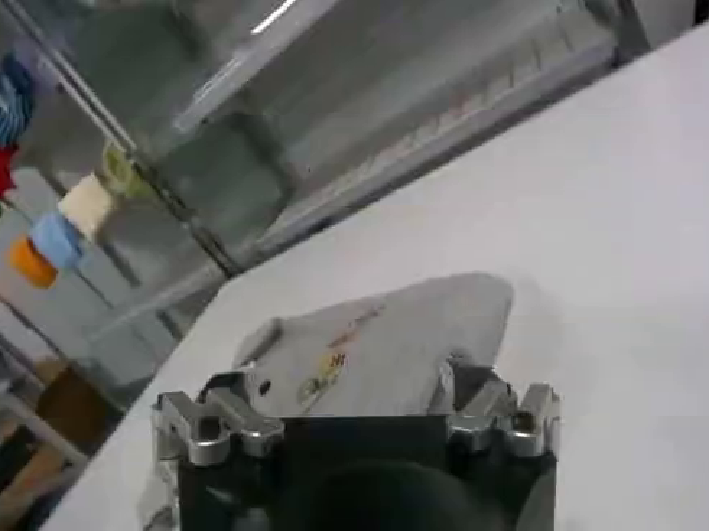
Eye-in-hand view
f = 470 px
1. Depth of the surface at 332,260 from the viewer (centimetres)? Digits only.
64.2
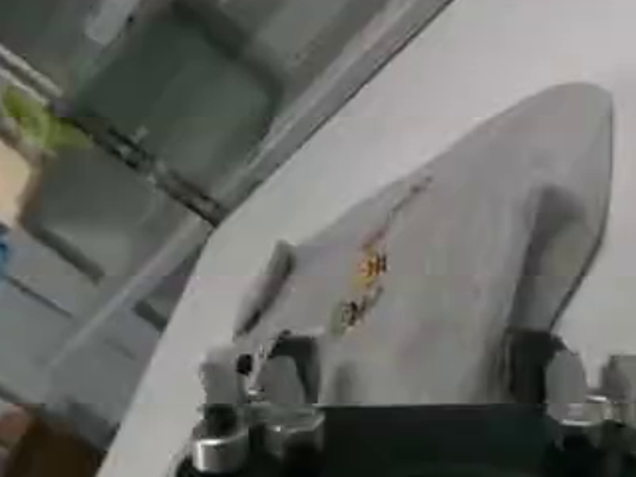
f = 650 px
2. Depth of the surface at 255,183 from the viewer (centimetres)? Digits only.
126.5
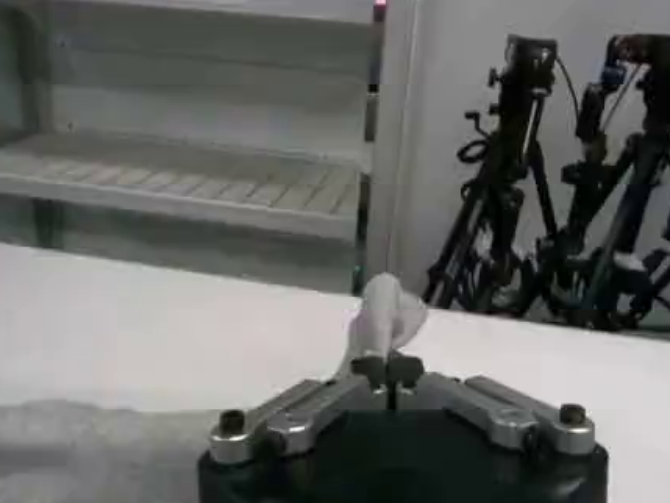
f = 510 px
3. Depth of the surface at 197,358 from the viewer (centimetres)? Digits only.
44.6
